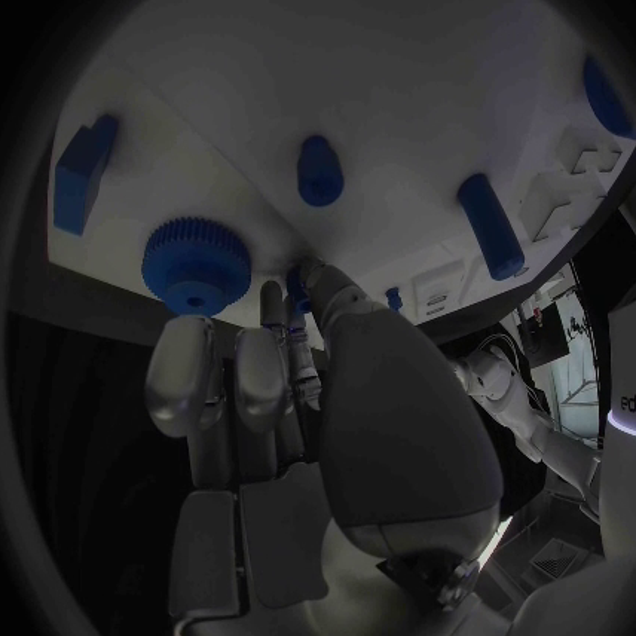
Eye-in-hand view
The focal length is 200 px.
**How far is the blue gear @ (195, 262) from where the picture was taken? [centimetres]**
8

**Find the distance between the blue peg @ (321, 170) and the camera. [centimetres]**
5

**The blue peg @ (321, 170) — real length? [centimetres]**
2

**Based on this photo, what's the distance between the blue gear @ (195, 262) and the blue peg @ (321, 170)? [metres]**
0.07

